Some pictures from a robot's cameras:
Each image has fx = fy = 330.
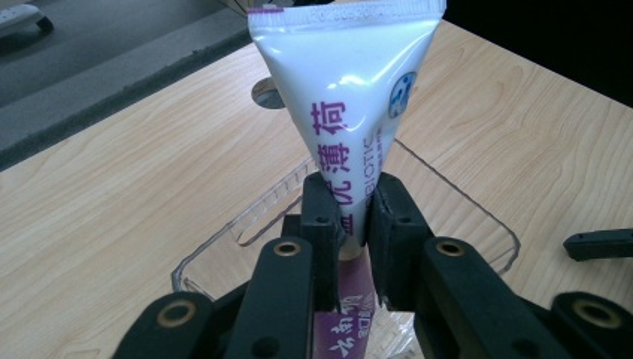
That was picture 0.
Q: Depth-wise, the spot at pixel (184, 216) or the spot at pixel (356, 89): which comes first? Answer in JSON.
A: {"estimate": "spot at pixel (356, 89)"}
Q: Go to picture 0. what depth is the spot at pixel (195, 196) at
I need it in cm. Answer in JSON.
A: {"estimate_cm": 26.2}
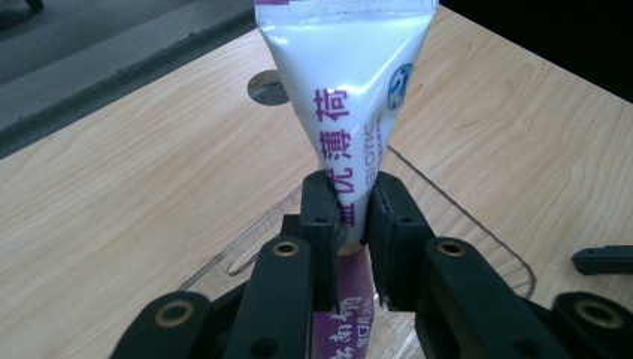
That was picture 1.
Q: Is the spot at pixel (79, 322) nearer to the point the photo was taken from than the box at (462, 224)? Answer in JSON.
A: {"estimate": true}
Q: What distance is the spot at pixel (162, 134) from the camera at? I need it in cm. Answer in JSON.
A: {"estimate_cm": 28.0}
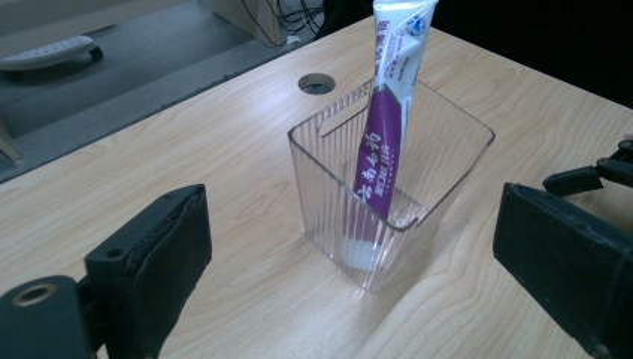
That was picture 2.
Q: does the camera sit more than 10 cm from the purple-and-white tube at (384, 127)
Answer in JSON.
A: {"estimate": true}
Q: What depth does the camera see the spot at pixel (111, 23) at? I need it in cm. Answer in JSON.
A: {"estimate_cm": 111.6}
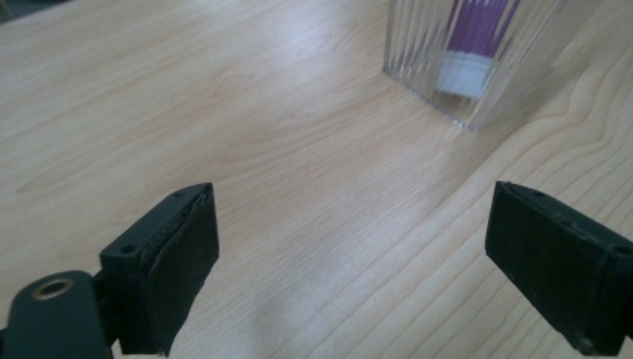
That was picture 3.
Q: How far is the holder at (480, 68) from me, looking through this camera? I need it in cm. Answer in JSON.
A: {"estimate_cm": 17.0}
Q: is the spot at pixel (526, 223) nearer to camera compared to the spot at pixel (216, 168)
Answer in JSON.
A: {"estimate": true}
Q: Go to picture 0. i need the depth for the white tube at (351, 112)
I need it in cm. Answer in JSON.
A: {"estimate_cm": 7.8}
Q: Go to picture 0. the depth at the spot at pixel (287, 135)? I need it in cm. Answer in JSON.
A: {"estimate_cm": 30.0}
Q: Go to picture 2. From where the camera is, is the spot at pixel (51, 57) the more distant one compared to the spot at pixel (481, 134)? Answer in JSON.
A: {"estimate": true}
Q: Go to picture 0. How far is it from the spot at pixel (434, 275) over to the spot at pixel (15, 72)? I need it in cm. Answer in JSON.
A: {"estimate_cm": 170.0}
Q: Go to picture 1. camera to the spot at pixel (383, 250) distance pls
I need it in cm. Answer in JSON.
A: {"estimate_cm": 8.2}
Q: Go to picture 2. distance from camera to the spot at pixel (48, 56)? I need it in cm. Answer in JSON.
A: {"estimate_cm": 139.4}
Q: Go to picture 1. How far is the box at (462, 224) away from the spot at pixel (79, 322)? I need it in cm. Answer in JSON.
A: {"estimate_cm": 26.9}
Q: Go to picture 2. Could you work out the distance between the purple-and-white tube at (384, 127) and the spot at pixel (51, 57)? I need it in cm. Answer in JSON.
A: {"estimate_cm": 176.1}
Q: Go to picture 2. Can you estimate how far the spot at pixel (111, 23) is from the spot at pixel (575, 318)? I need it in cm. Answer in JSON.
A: {"estimate_cm": 142.1}
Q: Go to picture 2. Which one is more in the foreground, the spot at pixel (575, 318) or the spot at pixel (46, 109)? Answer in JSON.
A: {"estimate": "spot at pixel (575, 318)"}
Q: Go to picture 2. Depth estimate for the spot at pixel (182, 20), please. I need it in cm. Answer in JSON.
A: {"estimate_cm": 181.3}
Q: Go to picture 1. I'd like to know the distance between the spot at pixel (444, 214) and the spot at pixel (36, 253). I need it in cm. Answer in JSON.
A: {"estimate_cm": 29.5}
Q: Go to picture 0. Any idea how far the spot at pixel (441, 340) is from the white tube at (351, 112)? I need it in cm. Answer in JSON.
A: {"estimate_cm": 5.4}
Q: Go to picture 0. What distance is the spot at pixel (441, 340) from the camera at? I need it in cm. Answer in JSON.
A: {"estimate_cm": 6.8}
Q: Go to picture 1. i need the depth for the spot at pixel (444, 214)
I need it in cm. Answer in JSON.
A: {"estimate_cm": 25.0}
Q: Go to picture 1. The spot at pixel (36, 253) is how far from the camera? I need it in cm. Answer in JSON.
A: {"estimate_cm": 22.4}
